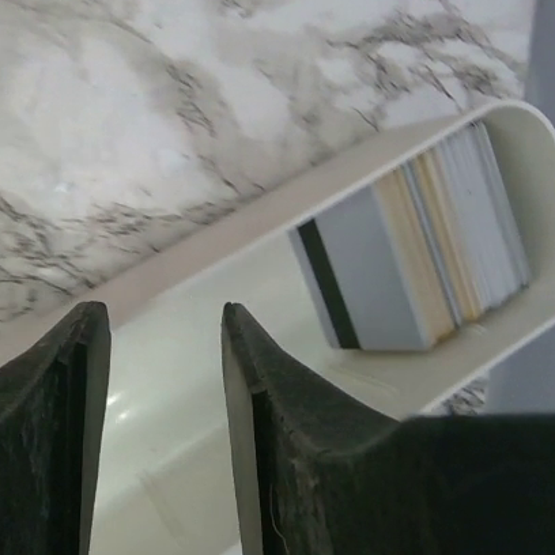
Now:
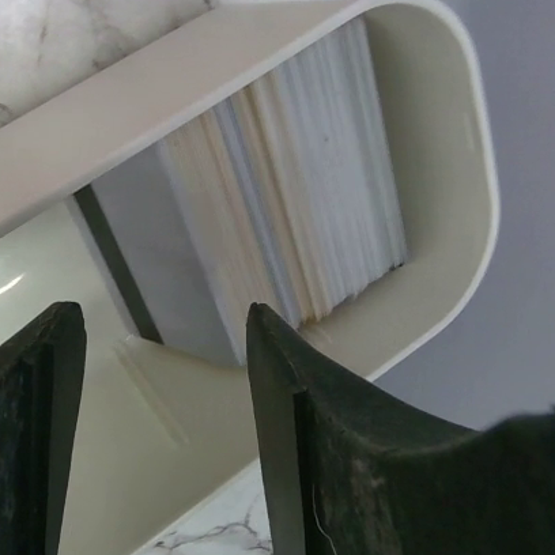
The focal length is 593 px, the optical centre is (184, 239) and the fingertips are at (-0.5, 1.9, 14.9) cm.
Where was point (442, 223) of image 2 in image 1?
[553, 252]
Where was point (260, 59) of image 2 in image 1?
[422, 141]
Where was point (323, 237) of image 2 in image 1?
[473, 258]
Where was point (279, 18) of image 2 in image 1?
[425, 126]
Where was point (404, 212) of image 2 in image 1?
[525, 246]
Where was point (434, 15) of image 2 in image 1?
[529, 112]
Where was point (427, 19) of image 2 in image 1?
[525, 116]
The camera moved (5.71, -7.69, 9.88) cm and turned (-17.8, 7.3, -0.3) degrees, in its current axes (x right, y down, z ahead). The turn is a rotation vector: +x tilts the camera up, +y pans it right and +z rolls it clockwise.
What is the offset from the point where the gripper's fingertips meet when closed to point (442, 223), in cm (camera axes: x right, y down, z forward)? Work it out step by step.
Same point in image 1: (553, 252)
Lens distortion: small
Without the rotation = (553, 252) rotated by (17.8, -7.3, 0.3) degrees = (468, 70)
Disparity in y = 70 - 223 = -153 px
Pixels from centre = 70 - 239 = -169 px
Depth = (focal length · move down - pixels from centre · move ahead) / disparity = (593 · (-7.69) - (-169) · 9.88) / (-153) = (-4560.17 - (-1669.72)) / (-153) = -2890.45 / (-153) = 18.9 cm
Right of the camera = (x - centre x) · depth / focal length = (442 - 184) · 18.9 / 593 = 8.2 cm
Down from the camera = (y - centre y) · depth / focal length = (223 - 239) · 18.9 / 593 = -0.5 cm
From the fingertips = (right, down, depth) - fingertips = (8.2, -0.5, 18.9) - (-0.5, 1.9, 14.9) = (8.7, -2.4, 4.0) cm
If I closed now, would that point be between the fingertips? no
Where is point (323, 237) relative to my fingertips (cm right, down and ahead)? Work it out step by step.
Same point in image 1: (473, 258)
Lens distortion: small
Without the rotation = (473, 258) rotated by (17.8, -7.3, 0.3) degrees = (393, 74)
Disparity in y = 74 - 237 = -163 px
Pixels from centre = 74 - 239 = -165 px
Depth = (focal length · move down - pixels from centre · move ahead) / disparity = (593 · (-7.69) - (-165) · 9.88) / (-163) = (-4560.17 - (-1630.2)) / (-163) = -2929.97 / (-163) = 18.0 cm
Right of the camera = (x - centre x) · depth / focal length = (323 - 184) · 18.0 / 593 = 4.2 cm
Down from the camera = (y - centre y) · depth / focal length = (237 - 239) · 18.0 / 593 = -0.1 cm
From the fingertips = (right, down, depth) - fingertips = (4.2, -0.1, 18.0) - (-0.5, 1.9, 14.9) = (4.7, -2.0, 3.1) cm
If I closed now, would that point be between the fingertips? no
